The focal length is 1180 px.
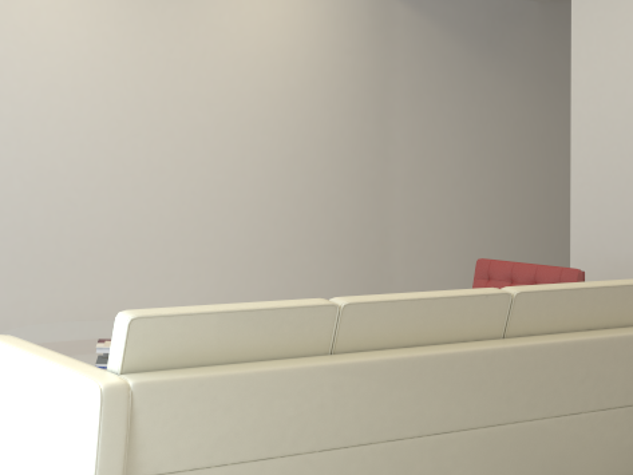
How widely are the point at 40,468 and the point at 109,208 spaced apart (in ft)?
14.8

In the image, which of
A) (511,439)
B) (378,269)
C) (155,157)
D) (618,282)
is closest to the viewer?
(511,439)

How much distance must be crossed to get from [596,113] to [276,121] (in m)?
2.36

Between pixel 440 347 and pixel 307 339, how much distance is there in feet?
1.81

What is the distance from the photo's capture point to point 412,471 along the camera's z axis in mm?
4196

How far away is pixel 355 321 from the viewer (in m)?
3.99

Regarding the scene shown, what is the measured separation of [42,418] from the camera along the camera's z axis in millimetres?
3689

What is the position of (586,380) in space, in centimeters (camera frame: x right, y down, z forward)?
(100, 52, 462)

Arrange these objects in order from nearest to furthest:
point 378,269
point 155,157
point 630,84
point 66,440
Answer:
1. point 66,440
2. point 630,84
3. point 155,157
4. point 378,269

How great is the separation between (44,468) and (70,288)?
438 centimetres

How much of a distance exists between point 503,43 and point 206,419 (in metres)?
7.25

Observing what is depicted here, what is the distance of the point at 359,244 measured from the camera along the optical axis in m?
9.43

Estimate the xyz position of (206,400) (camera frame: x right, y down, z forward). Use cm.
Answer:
(-33, 48, 360)

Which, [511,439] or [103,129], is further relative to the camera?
[103,129]

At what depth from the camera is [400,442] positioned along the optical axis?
4.13 metres

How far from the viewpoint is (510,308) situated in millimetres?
4412

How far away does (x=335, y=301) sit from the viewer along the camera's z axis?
13.0ft

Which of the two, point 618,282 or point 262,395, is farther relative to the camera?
point 618,282

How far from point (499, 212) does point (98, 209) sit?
12.5 feet

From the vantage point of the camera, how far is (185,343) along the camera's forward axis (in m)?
3.61

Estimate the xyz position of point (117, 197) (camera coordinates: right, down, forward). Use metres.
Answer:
(-1.37, -0.27, 8.12)

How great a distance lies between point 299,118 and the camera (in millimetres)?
9001

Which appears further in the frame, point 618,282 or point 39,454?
point 618,282
